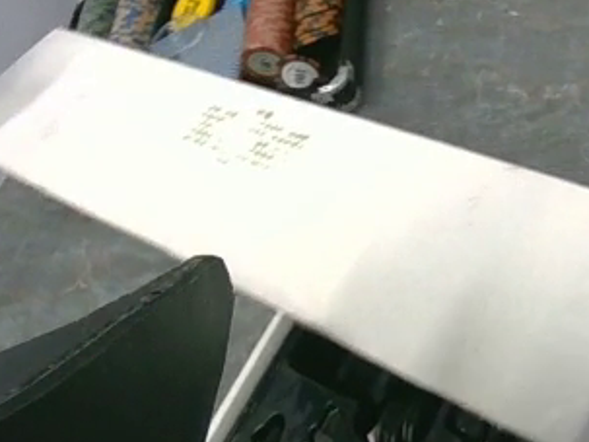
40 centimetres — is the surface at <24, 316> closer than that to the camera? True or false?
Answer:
false
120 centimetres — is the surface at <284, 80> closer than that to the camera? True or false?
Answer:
true
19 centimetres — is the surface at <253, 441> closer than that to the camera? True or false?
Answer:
false
